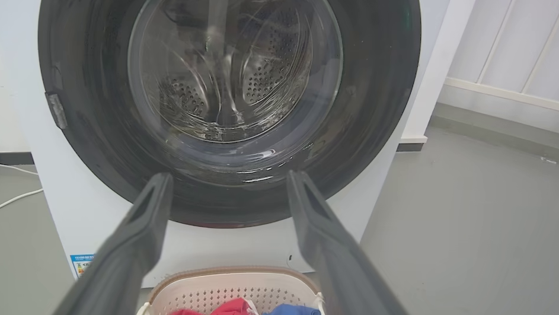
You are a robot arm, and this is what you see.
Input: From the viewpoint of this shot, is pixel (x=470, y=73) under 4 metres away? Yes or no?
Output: Yes.
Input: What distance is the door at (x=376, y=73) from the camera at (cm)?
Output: 42.4
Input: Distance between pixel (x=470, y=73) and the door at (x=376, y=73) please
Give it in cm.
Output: 166.8
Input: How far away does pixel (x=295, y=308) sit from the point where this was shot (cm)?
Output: 49.4
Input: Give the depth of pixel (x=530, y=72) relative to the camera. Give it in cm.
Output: 160.1
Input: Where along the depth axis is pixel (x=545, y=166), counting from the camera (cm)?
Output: 139.1
